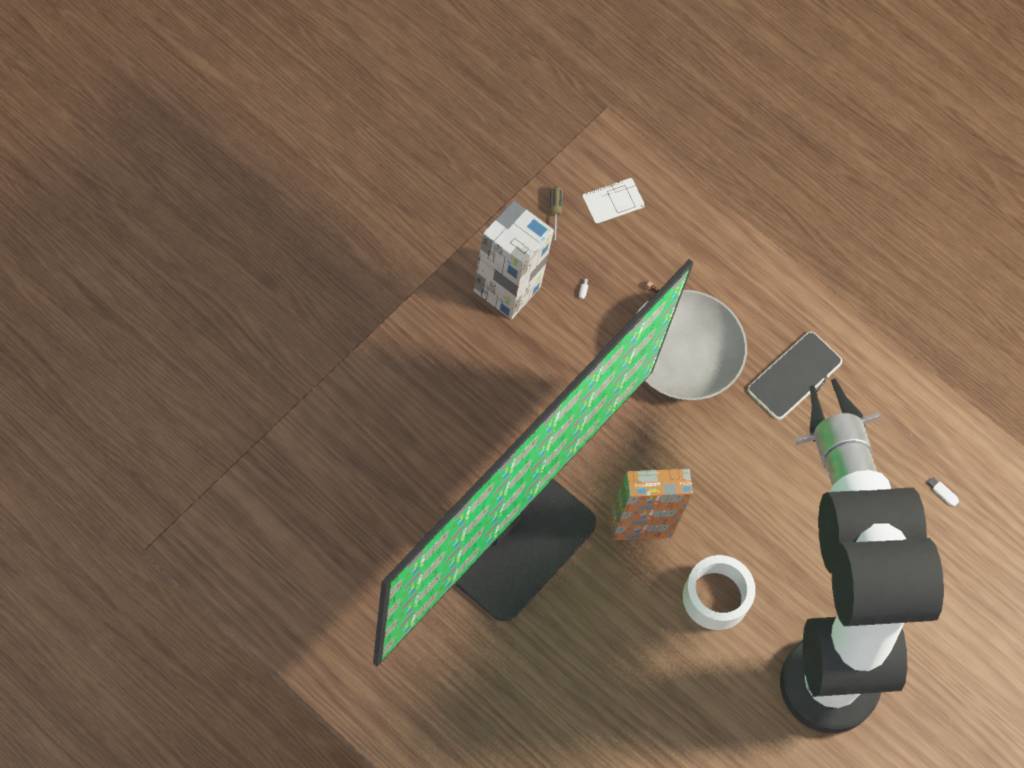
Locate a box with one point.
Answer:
(650, 504)

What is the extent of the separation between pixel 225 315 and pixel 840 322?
1.304m

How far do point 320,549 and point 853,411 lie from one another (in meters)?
0.791

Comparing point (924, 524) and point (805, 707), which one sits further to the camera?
point (805, 707)

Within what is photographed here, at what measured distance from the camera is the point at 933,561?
2.783 meters

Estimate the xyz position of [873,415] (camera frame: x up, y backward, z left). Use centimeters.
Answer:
(-4.4, -302.6, -50.2)

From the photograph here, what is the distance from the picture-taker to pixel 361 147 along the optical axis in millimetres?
4309

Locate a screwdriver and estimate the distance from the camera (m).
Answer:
(556,205), 3.391 m

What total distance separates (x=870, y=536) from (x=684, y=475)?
12.47 inches

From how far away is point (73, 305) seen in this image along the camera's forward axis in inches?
162.37

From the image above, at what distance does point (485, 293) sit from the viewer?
3.320 m

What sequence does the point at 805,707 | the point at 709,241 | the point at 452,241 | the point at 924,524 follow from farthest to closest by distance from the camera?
the point at 452,241 → the point at 709,241 → the point at 805,707 → the point at 924,524

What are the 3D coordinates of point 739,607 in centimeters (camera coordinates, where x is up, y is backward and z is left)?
(-32.2, -313.3, -32.7)

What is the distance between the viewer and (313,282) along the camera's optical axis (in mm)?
4186

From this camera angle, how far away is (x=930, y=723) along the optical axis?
3.141 m

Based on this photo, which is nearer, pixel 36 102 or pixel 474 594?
pixel 474 594

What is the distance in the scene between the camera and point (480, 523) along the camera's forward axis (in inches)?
113.51

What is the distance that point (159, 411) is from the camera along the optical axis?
4057 mm

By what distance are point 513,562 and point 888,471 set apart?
0.592m
